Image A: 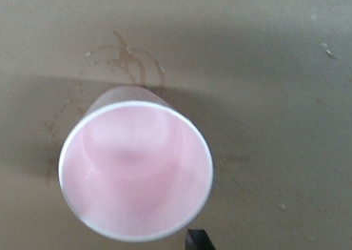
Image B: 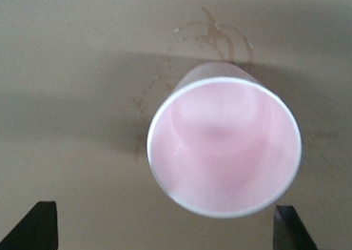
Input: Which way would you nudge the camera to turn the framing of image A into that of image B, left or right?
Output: left
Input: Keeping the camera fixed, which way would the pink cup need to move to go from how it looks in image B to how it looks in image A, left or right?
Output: left
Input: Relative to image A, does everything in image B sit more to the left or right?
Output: right
